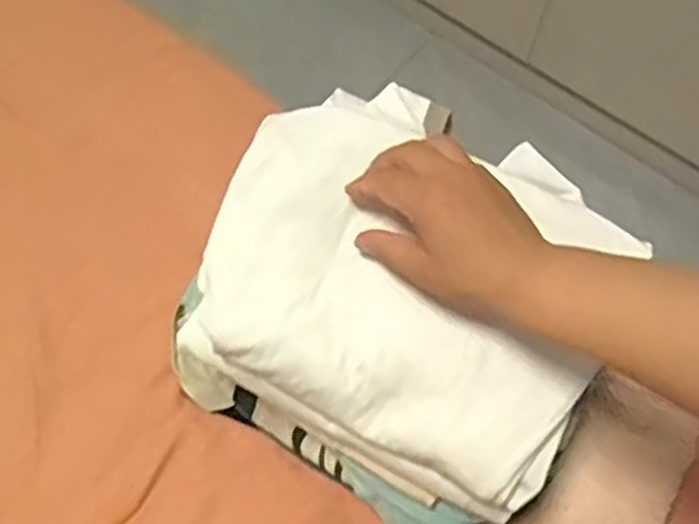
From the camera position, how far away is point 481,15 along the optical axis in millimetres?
1623

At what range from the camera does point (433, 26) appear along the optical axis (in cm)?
171.3

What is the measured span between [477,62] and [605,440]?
117.4cm

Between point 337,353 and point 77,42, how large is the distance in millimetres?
587

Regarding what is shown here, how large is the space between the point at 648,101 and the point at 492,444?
1.13 metres

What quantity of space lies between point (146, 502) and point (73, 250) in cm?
26.6

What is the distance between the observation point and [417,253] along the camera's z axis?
50.0cm

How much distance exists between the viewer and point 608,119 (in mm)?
1559

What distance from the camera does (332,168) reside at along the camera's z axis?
554mm

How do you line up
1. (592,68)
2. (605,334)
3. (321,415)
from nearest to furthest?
(605,334) < (321,415) < (592,68)

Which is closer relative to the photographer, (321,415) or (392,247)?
(392,247)

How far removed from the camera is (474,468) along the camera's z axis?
0.53m

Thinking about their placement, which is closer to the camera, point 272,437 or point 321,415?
point 321,415

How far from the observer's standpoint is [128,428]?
2.411 ft

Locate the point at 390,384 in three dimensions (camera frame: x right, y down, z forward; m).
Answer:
(0.027, 0.080, 0.539)

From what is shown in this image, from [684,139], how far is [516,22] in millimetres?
381

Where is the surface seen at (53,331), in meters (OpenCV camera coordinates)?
(-0.280, 0.066, 0.775)

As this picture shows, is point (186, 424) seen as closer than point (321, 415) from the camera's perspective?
No

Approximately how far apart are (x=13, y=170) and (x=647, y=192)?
1.20m

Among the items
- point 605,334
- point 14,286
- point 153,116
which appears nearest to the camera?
point 605,334

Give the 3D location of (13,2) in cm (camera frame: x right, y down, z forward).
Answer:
(-39.1, -30.2, 95.3)

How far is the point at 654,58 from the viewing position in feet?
4.70

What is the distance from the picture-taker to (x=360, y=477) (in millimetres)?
640
